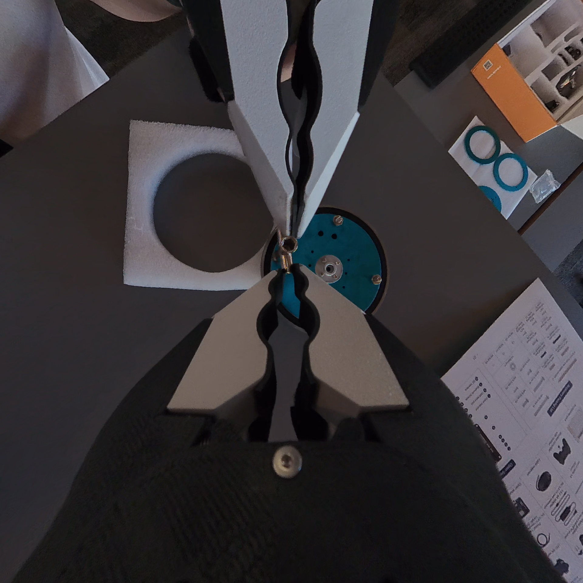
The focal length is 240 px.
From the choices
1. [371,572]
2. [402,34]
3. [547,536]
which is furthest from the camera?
[402,34]

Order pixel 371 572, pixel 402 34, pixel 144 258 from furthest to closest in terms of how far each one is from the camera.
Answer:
pixel 402 34 > pixel 144 258 > pixel 371 572

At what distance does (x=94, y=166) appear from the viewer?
0.595 ft

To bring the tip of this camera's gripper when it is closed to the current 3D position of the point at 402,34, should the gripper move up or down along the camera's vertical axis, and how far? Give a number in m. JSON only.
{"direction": "up", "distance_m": 1.550}

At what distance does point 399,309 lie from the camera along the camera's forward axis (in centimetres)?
20.6

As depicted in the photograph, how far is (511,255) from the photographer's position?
22.1 cm

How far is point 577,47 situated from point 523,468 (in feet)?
4.001

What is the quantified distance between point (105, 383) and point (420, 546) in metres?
0.208

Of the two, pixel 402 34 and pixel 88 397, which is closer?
pixel 88 397

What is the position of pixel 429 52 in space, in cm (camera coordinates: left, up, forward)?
(-40.5, 70.4, 72.0)

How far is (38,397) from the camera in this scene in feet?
0.560

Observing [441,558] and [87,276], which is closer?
[441,558]

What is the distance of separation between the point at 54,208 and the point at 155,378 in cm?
18.9

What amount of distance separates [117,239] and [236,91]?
0.142 m

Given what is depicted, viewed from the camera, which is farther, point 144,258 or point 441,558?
point 144,258

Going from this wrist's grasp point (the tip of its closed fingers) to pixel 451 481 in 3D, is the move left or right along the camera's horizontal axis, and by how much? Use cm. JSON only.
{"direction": "right", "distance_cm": 3.5}

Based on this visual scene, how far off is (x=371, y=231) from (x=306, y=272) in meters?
0.084

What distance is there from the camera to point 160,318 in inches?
7.20

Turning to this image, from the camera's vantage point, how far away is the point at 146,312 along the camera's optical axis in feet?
0.597

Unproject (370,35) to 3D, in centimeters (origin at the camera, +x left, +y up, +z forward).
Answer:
(-3.3, 10.6, 10.2)

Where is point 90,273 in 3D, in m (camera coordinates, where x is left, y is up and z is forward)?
(0.146, 0.013, 0.178)

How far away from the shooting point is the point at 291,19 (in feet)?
0.307

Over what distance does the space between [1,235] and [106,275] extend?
0.242ft

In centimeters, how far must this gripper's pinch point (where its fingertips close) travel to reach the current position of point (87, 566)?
13.1

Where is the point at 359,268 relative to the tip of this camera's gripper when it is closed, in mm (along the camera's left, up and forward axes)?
(-51, 3, 24)

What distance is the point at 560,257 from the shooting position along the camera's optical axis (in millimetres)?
779

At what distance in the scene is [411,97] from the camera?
728 mm
